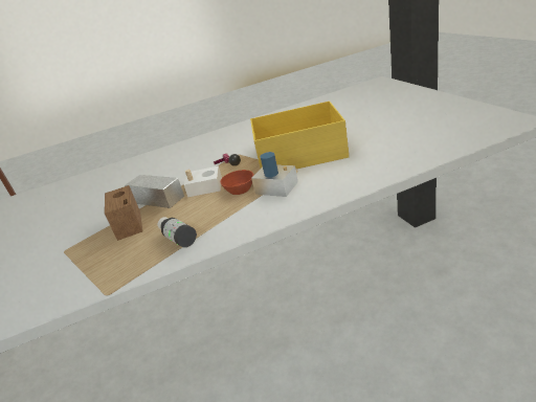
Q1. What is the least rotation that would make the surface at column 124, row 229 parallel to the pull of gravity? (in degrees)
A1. 0

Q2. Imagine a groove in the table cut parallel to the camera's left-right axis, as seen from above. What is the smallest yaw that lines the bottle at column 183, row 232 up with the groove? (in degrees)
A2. 46

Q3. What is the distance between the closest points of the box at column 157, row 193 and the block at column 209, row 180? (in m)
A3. 0.011

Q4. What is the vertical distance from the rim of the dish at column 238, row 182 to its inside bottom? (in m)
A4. 0.030

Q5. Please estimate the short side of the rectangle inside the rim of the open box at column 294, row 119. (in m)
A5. 0.173

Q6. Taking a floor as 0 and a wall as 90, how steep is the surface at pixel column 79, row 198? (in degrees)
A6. 0

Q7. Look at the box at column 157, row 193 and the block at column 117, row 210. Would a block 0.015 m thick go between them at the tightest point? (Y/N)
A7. Y

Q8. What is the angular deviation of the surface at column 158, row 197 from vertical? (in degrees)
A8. 0

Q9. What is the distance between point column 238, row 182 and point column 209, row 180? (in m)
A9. 0.075

